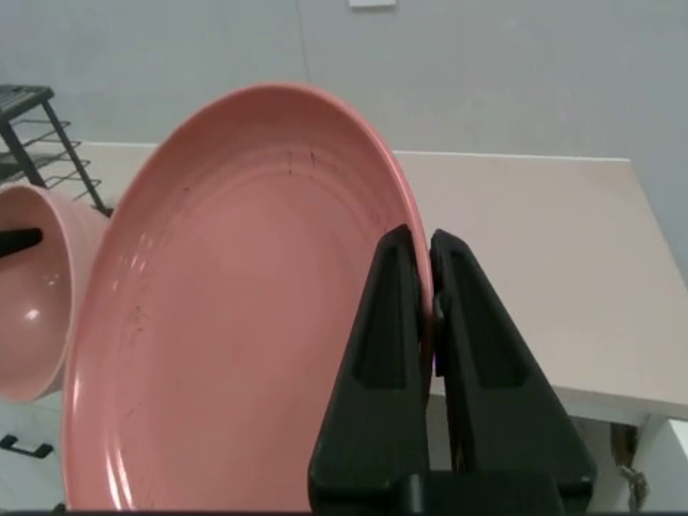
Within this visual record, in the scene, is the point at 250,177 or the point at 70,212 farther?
the point at 70,212

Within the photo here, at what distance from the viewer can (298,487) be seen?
144 mm

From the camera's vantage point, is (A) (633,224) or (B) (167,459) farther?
(A) (633,224)

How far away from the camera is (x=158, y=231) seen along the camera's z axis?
0.654 ft

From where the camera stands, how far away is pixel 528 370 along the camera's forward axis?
0.261 feet

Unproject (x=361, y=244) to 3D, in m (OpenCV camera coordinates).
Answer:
(0.005, -0.004, 0.145)

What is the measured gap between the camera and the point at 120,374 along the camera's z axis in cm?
19.8

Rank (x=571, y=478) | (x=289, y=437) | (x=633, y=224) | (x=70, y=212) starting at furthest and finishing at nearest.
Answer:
1. (x=633, y=224)
2. (x=70, y=212)
3. (x=289, y=437)
4. (x=571, y=478)

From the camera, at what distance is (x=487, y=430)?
0.070 meters

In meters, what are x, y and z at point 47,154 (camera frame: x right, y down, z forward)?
(-0.682, -0.240, 1.179)

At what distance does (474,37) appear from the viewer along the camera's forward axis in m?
0.812

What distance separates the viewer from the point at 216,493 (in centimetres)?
16.3

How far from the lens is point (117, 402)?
7.68 inches

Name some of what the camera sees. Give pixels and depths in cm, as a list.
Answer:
- bowl (15, 293): 39.0 cm
- pink plate (231, 316): 17.9 cm

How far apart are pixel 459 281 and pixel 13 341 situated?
1.289 ft

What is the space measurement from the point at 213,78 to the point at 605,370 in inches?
35.94

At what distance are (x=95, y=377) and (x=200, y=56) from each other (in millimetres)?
940

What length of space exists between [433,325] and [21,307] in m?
0.394
